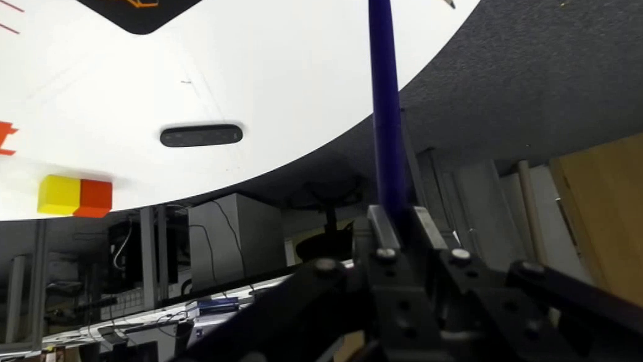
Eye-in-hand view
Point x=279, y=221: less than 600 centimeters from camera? Yes.
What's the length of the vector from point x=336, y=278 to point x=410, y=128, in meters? 2.348 meters.
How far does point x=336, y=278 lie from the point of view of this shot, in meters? 0.116 meters.
